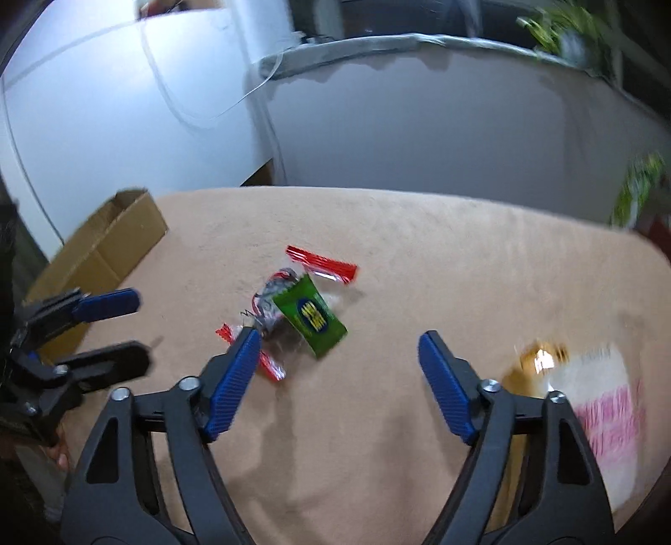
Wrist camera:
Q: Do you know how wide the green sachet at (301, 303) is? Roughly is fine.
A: The true width of the green sachet at (301, 303) is 0.02 metres.
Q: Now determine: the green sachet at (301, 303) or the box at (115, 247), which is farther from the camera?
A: In this photo, of the green sachet at (301, 303) and the box at (115, 247), the more distant one is the box.
